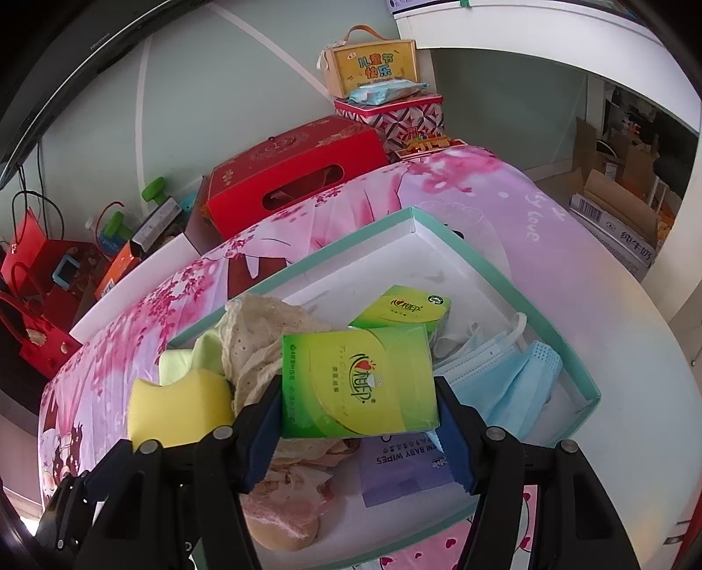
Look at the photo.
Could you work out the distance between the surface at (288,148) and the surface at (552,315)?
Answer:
~50.1 centimeters
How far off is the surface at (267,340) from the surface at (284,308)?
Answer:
~3.0 centimeters
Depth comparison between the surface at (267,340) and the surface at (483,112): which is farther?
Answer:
the surface at (483,112)
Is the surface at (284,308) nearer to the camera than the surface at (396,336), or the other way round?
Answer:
the surface at (396,336)
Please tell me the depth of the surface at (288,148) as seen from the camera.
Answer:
~44.0 centimeters
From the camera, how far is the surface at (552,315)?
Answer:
~17.5 centimeters
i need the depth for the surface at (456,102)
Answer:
~62.5 centimeters
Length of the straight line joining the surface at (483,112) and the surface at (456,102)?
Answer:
~13.2 centimeters
